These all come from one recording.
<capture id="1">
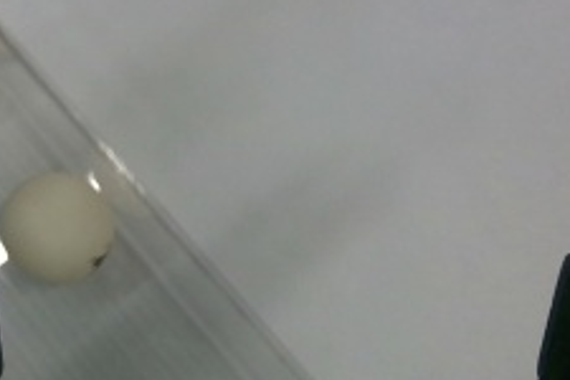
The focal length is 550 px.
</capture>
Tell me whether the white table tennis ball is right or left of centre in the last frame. left
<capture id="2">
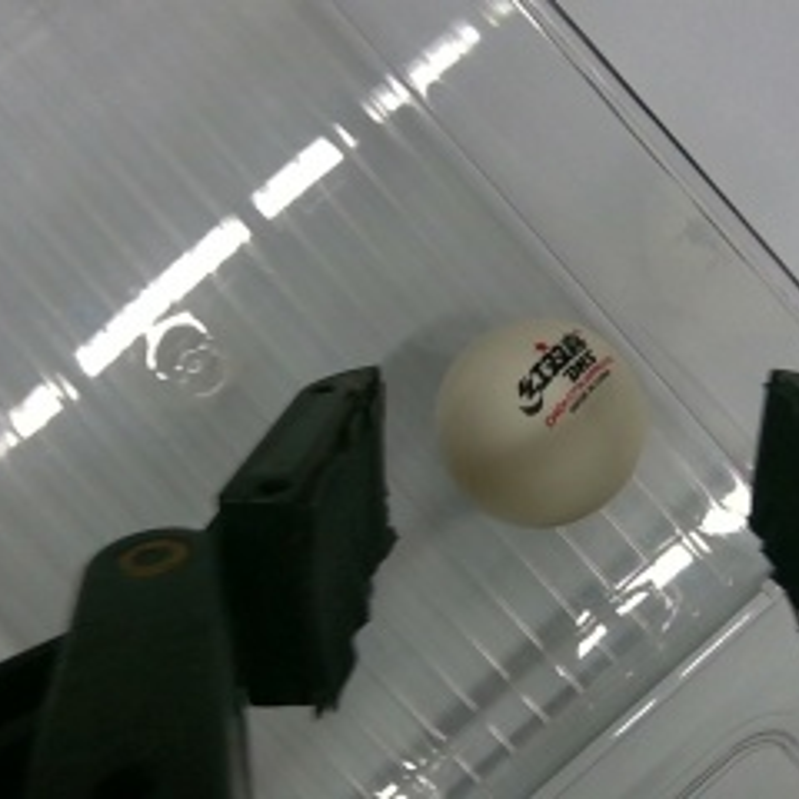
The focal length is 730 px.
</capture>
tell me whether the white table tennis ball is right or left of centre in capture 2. right
